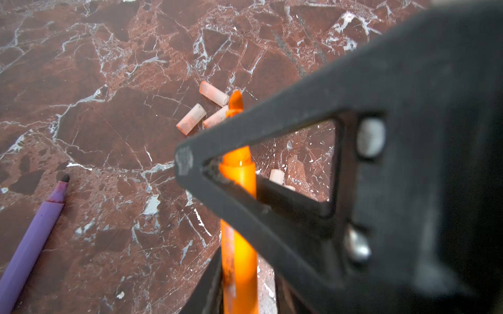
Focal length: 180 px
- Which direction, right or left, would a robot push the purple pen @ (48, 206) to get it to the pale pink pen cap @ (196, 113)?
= right
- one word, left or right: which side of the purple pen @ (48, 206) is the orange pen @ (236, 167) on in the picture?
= right
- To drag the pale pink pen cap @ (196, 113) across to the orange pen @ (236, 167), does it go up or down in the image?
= down
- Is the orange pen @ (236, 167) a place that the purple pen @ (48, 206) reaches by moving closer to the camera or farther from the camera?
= closer
